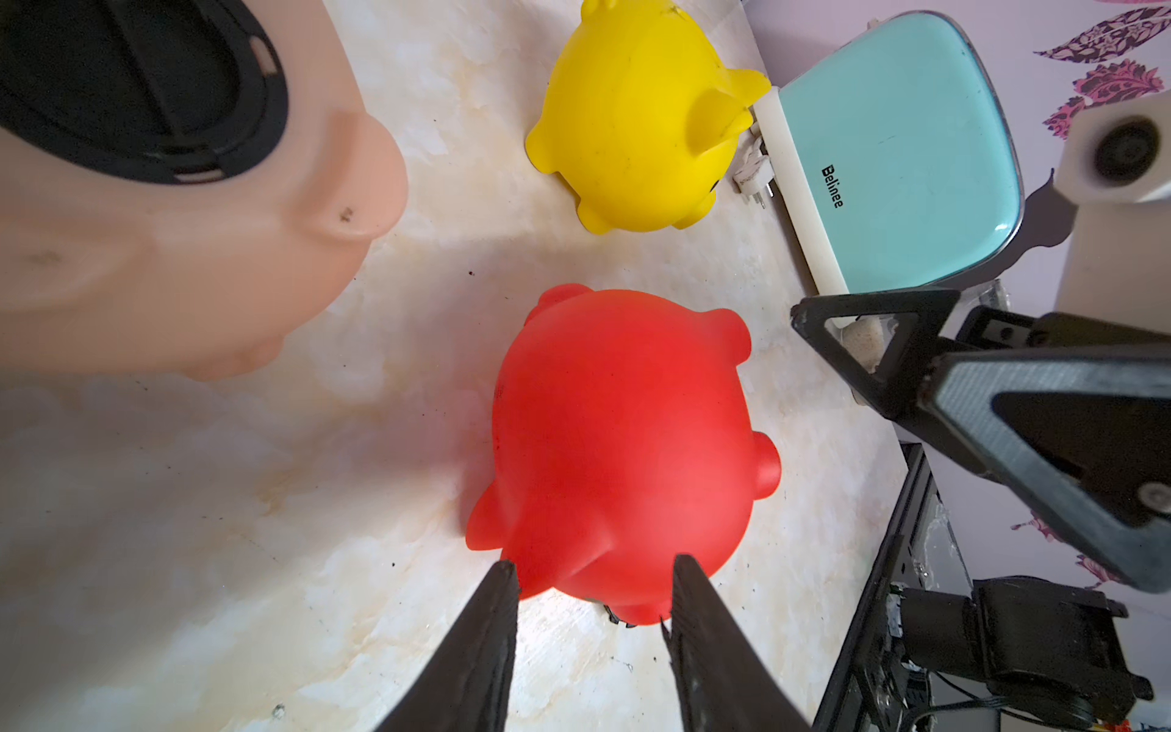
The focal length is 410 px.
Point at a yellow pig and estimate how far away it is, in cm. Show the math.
Location: (644, 118)
Endpoints: (551, 77), (729, 164)
Apparent size = sqrt((729 - 551)^2 + (164 - 77)^2) = 198 px
True size ≈ 10.5 cm
Distance from the camera = focal length * true size / apparent size = 410 * 10.5 / 198 = 21.7 cm
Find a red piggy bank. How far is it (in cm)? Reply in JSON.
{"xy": [636, 466], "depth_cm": 12.4}
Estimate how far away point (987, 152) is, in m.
0.369
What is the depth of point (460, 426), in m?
0.187
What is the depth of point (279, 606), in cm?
13.4
